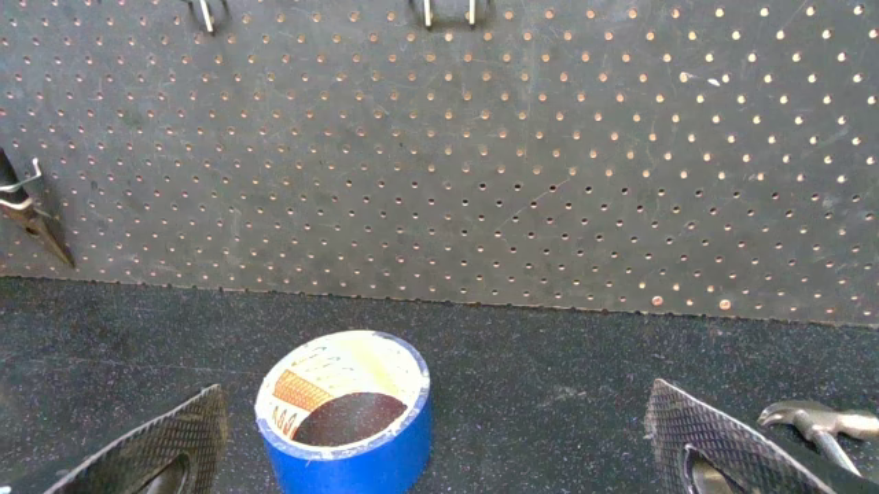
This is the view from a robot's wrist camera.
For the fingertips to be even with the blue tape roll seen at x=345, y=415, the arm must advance 12.5 cm.
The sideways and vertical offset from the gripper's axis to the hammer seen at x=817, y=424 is 21.8 cm right and 13.7 cm down.
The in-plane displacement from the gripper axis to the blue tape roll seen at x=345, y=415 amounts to 6.0 cm left and 15.0 cm down.
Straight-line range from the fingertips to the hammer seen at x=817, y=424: 28.0 cm.
